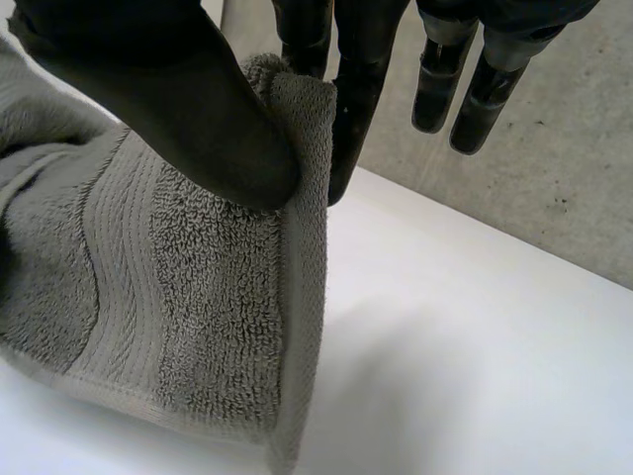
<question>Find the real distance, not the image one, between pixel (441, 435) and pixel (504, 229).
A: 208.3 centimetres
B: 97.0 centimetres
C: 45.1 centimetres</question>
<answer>C</answer>
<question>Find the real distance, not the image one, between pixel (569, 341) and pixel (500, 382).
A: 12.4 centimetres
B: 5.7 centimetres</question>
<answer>A</answer>
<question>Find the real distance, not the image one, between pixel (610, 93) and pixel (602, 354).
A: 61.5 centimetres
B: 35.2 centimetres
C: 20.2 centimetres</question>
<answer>B</answer>
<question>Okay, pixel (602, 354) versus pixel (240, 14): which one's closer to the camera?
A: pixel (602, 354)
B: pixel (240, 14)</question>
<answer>A</answer>
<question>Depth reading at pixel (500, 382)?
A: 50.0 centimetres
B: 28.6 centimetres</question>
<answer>B</answer>
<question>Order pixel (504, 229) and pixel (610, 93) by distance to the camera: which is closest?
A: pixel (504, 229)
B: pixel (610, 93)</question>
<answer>B</answer>
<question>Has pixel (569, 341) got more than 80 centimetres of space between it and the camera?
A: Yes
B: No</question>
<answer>B</answer>
